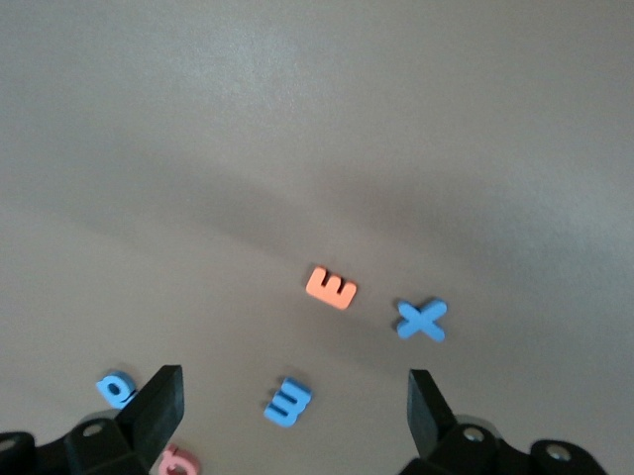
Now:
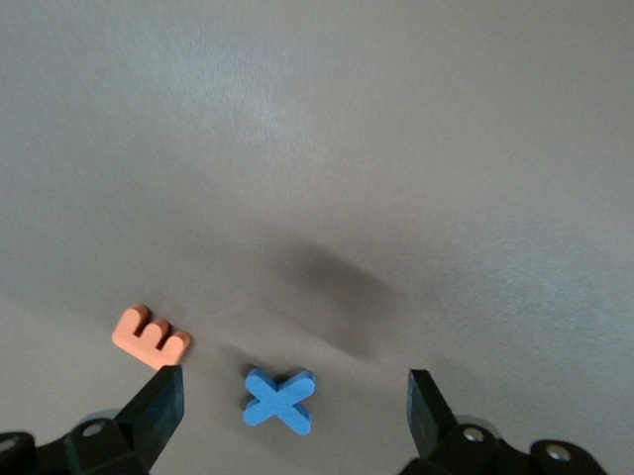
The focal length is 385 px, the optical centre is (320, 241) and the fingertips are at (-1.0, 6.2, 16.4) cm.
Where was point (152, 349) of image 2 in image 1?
[333, 293]
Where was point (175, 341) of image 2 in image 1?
[350, 287]
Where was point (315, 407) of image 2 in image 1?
[448, 322]
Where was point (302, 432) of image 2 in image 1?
[439, 340]
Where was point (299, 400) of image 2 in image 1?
[436, 317]
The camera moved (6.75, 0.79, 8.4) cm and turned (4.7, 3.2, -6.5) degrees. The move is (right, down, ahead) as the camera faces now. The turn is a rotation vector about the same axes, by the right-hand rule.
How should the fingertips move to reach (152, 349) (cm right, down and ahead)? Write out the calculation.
In image 1: (333, 293)
Lens distortion: small
Without the rotation = (333, 293) rotated by (-4.7, -3.2, 6.5) degrees = (304, 325)
Disparity in x = 304 - 152 = 152 px
Pixels from centre = 304 - 320 = -16 px
Depth = (focal length × move right - pixels from centre × move ahead) / disparity = (385 × 6.75 - (-16) × 8.4) / 152 = (2598.75 - (-134.4)) / 152 = 2733.15 / 152 = 18.0 cm
Right of the camera = (x - centre x) × depth / focal length = (152 - 320) × 18.0 / 385 = -7.9 cm
Down from the camera = (y - centre y) × depth / focal length = (349 - 241) × 18.0 / 385 = 5.0 cm
Offset = (right, down, depth) - fingertips = (-7.9, 5.0, 18.0) - (-1.0, 6.2, 16.4) = (-6.9, -1.2, 1.6) cm
Would the fingertips close on that exact spot? no
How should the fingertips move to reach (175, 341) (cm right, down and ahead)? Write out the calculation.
In image 1: (350, 287)
Lens distortion: small
Without the rotation = (350, 287) rotated by (-4.7, -3.2, 6.5) degrees = (321, 321)
Disparity in x = 321 - 175 = 146 px
Pixels from centre = 321 - 320 = 1 px
Depth = (focal length × move right - pixels from centre × move ahead) / disparity = (385 × 6.75 - 1 × 8.4) / 146 = (2598.75 - 8.4) / 146 = 2590.35 / 146 = 17.7 cm
Right of the camera = (x - centre x) × depth / focal length = (175 - 320) × 17.7 / 385 = -6.7 cm
Down from the camera = (y - centre y) × depth / focal length = (341 - 241) × 17.7 / 385 = 4.6 cm
Offset = (right, down, depth) - fingertips = (-6.7, 4.6, 17.7) - (-1.0, 6.2, 16.4) = (-5.7, -1.6, 1.3) cm
Would the fingertips close on that exact spot? no
